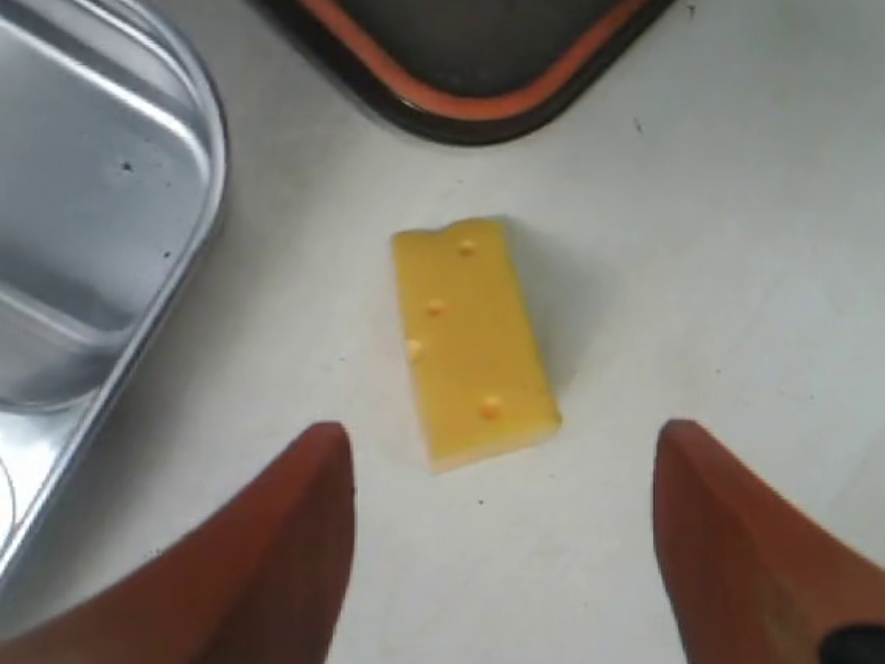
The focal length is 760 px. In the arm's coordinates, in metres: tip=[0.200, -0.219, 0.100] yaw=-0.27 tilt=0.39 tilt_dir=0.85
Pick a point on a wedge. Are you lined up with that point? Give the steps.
Wedge: pixel (472, 341)
Spot straight below the gripper: (455, 409)
Gap right in the picture ≈ 0.005 m
Gap up in the picture ≈ 0.015 m
Picture right, in the arm's axes = (cos(yaw), sin(yaw)) = (cos(-0.27), sin(-0.27)) = (0.964, -0.267)
Picture up, in the arm's axes = (-sin(yaw), cos(yaw)) = (0.267, 0.964)
Move = gap right × picture right + gap up × picture up = 0.005 × (0.964, -0.267) + 0.015 × (0.267, 0.964) = (0.009, 0.013) m
Target = tip + move = (0.200, -0.219) + (0.009, 0.013) = (0.209, -0.206) m
Distance to move = √(0.009² + 0.013²) = 0.016 m
Lined up (within 0.02 m)? 0.016 < 0.02, so yes
